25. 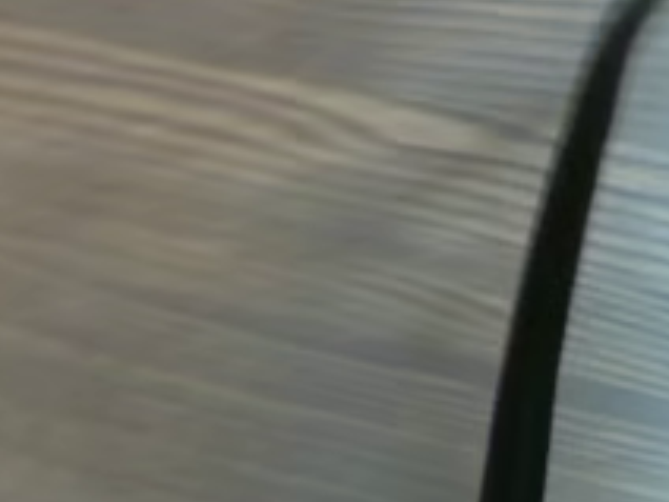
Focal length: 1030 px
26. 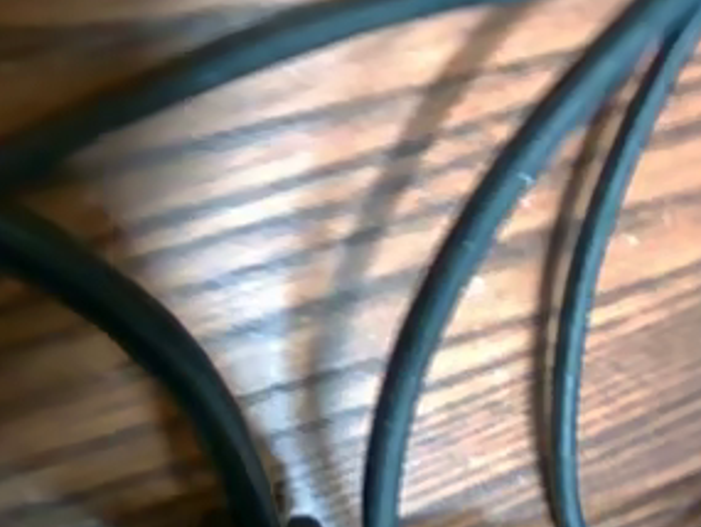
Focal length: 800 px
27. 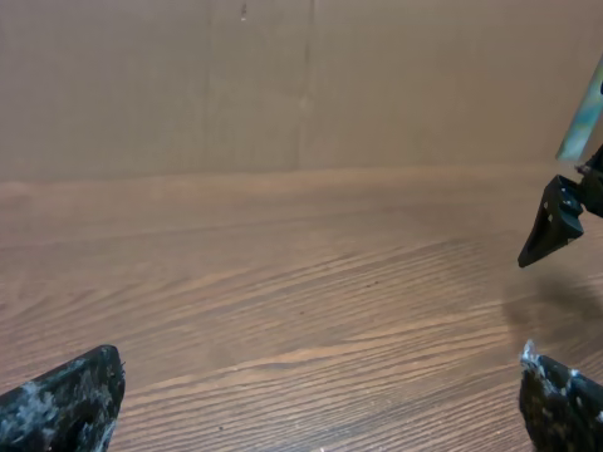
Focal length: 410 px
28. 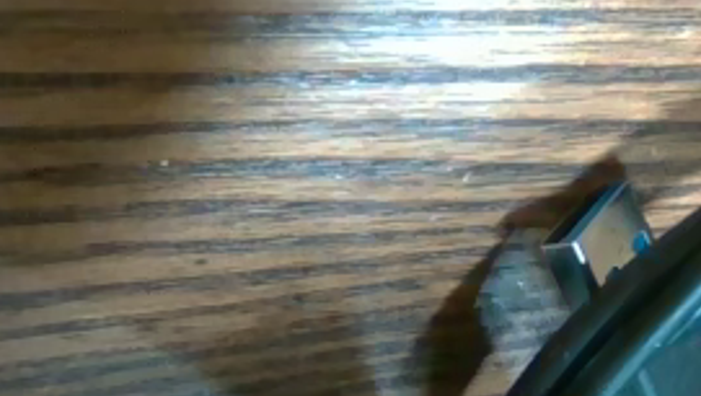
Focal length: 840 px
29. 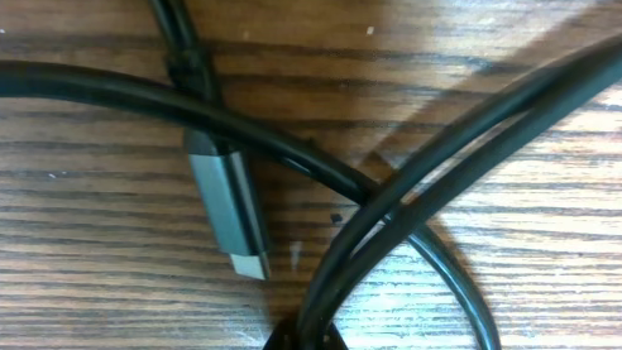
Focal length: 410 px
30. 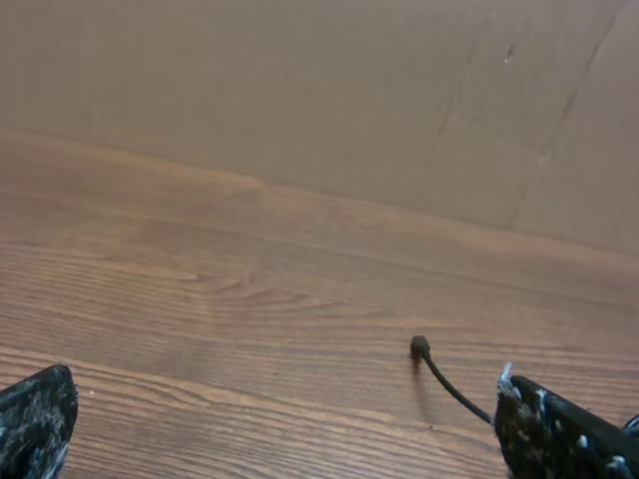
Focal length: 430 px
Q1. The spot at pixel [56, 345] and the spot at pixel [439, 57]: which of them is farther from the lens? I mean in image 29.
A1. The spot at pixel [56, 345].

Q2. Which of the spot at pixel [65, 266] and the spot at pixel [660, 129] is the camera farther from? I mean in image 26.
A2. The spot at pixel [660, 129].

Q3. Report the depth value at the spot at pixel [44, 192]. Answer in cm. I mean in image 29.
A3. ~7.6cm.

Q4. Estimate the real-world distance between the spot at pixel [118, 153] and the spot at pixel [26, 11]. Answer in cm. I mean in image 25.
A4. ~5.4cm.

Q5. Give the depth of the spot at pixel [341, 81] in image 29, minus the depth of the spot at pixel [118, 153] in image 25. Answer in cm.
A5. -27.1cm.

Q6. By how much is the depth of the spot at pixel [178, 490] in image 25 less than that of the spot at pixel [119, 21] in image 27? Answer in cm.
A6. 16.7cm.

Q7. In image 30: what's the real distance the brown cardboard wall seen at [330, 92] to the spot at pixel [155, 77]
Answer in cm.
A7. ~22.7cm.

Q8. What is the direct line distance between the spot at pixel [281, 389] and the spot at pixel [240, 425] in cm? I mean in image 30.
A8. ~4.1cm.

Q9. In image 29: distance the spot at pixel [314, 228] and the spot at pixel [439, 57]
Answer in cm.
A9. ~3.7cm.

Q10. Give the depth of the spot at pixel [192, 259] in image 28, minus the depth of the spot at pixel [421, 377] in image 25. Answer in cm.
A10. -23.4cm.

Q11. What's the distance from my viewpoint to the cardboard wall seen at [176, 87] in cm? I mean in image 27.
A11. ~55.4cm.

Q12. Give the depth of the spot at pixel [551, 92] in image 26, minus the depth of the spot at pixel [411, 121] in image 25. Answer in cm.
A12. -22.4cm.

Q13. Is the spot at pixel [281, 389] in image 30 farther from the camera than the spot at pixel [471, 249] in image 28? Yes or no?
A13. Yes.

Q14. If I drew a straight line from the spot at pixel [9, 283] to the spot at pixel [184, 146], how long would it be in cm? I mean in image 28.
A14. ~1.9cm.

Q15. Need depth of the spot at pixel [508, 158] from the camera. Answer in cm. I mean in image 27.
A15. ~86.9cm.

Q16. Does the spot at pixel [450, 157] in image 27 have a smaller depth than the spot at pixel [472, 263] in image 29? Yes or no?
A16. No.

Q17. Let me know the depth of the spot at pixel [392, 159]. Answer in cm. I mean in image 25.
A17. ~31.6cm.

